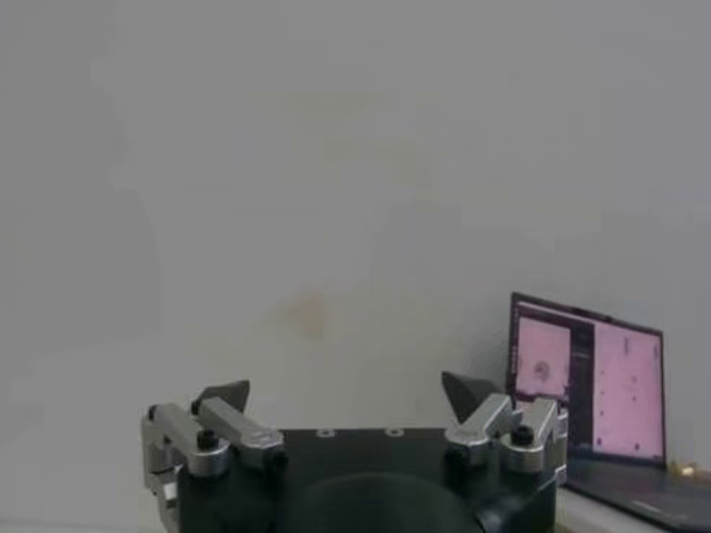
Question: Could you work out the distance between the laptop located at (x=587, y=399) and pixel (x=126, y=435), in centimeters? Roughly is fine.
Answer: It's about 73 cm.

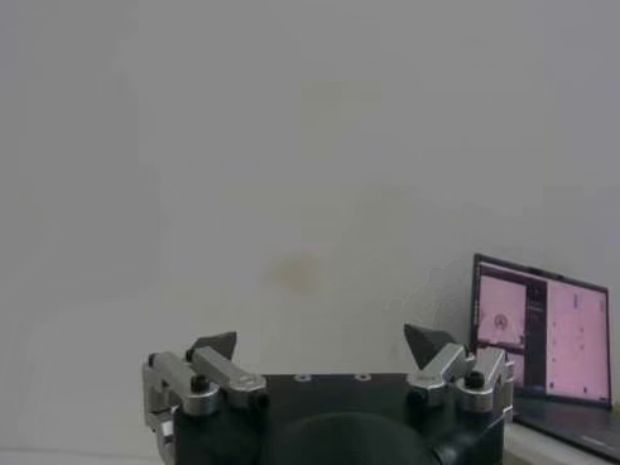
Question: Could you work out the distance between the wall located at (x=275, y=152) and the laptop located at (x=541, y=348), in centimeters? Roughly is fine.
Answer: It's about 63 cm.

